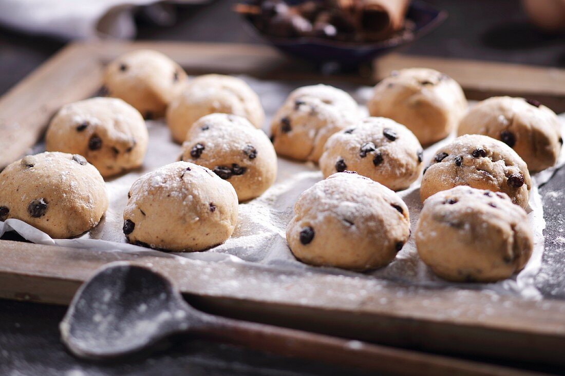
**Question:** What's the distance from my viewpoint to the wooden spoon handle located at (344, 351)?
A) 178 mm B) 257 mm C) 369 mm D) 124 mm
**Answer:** C

